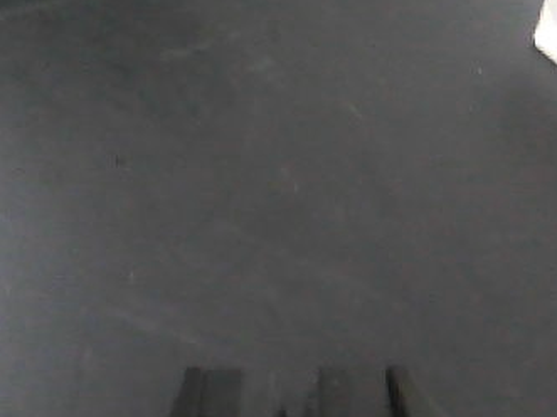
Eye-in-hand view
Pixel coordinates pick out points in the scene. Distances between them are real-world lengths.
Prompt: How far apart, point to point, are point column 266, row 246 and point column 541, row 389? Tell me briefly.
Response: About 5.4 in, straight-line.

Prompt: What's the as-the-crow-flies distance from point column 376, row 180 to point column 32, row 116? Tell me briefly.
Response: ~7.1 in

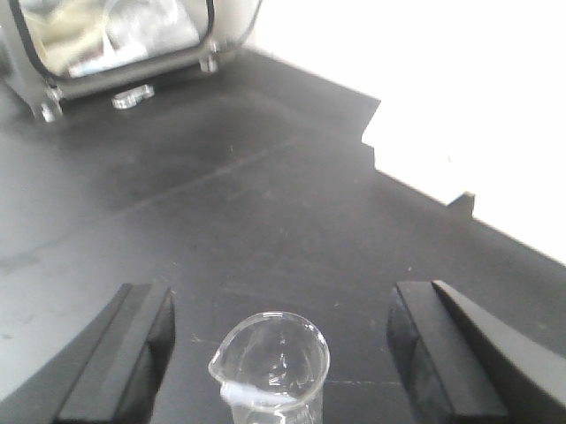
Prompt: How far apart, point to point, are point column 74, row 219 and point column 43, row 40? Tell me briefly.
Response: About 18.8 in, straight-line.

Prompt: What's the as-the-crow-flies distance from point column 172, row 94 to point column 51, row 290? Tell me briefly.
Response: ~21.7 in

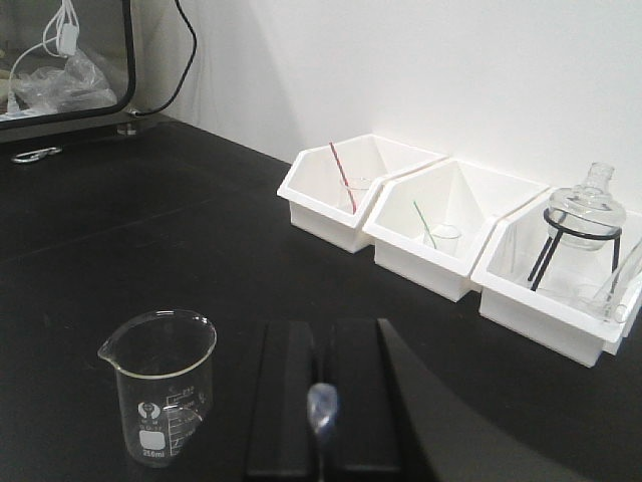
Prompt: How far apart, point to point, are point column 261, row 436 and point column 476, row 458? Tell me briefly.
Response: About 1.3 in, straight-line.

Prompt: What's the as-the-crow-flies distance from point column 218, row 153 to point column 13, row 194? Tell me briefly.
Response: ~15.8 in

